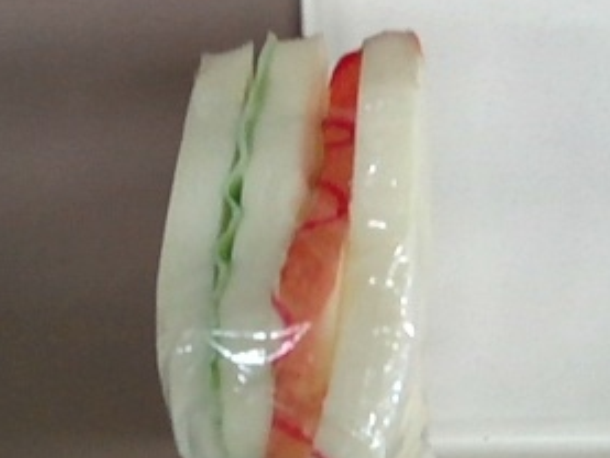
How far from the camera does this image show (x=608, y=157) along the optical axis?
29.6 centimetres

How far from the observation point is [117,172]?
31.9 cm

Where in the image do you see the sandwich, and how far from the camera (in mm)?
[298,296], 142 mm

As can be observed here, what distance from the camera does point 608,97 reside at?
289mm

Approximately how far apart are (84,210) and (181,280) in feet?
0.62

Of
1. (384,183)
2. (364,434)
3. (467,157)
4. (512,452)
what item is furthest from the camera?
(512,452)

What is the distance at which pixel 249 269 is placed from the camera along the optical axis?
0.15 metres

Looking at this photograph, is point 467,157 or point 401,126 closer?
point 401,126

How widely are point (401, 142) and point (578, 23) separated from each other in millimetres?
151

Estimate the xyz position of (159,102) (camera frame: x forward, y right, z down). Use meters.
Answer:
(0.309, -0.051, -0.045)

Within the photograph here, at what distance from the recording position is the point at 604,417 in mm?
329

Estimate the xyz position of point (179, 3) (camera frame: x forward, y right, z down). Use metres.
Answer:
(0.296, -0.043, -0.078)

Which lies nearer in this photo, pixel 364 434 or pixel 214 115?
pixel 364 434

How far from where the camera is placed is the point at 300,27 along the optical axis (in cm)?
29.4

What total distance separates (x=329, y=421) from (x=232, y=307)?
0.03 metres

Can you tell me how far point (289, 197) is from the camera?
0.15 meters

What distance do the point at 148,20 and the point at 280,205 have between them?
168mm

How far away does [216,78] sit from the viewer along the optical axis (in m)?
0.18
